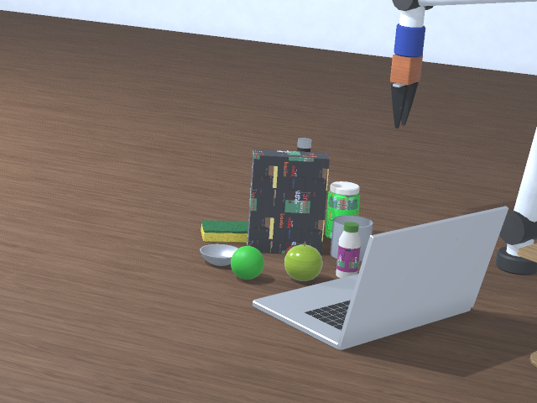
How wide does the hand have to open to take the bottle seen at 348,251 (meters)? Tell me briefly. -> 0.04 m, roughly.
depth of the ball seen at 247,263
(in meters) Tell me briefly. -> Close to 2.16 m.
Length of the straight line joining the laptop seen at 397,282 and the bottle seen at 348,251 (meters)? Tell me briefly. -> Straight line: 0.33 m.
